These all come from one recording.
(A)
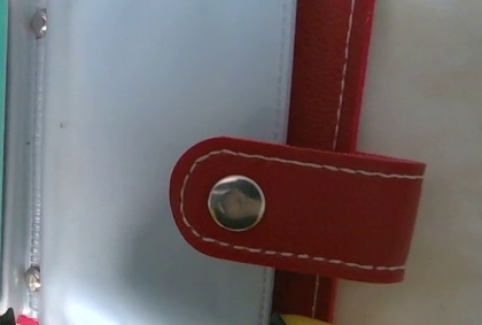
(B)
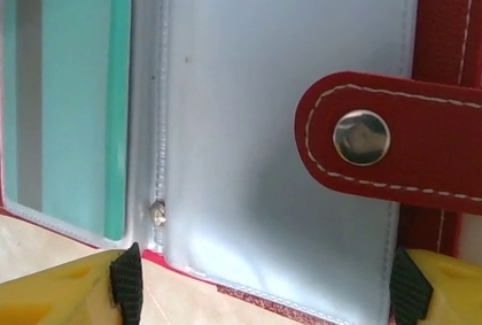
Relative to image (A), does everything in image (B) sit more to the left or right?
Right.
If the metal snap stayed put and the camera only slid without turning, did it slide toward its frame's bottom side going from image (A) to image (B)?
Yes.
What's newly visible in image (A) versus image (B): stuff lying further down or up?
Up.
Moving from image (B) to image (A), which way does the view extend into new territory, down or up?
Up.
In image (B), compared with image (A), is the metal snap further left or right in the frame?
Right.
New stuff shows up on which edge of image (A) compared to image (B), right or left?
Right.
